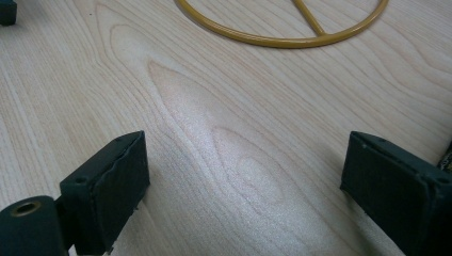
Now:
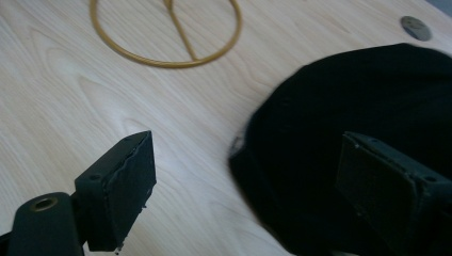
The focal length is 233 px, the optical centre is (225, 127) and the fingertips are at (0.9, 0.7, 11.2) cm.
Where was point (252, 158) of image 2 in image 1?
out of view
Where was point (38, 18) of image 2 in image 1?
out of view
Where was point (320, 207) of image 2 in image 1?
out of view
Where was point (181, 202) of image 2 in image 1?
out of view
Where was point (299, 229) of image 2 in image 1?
out of view
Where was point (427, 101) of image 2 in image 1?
out of view
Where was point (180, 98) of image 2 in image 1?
[305, 95]
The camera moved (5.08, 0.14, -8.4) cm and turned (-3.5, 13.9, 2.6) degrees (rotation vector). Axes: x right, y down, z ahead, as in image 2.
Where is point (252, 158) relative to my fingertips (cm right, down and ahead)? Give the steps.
Same point in image 1: out of view, so can't triangulate
Estimated depth: about 17.8 cm
Right of the camera = (x - centre x) * depth / focal length = (252 - 225) * 17.8 / 233 = 2.1 cm
Down from the camera = (y - centre y) * depth / focal length = (158 - 127) * 17.8 / 233 = 2.4 cm
From the fingertips = (right, down, depth) - fingertips = (2.1, 2.4, 17.8) - (0.9, 0.7, 11.2) = (1.2, 1.7, 6.6) cm
If I closed now, would that point be between the fingertips? no
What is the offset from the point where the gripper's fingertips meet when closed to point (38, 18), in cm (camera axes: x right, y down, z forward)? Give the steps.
Same point in image 1: out of view, so can't triangulate
Estimated depth: about 21.6 cm
Right of the camera: about -17.5 cm
Down from the camera: about -10.2 cm
From the fingertips = (right, down, depth) - fingertips = (-17.5, -10.2, 21.6) - (0.9, 0.7, 11.2) = (-18.4, -10.9, 10.4) cm
If I closed now, would that point be between the fingertips? no
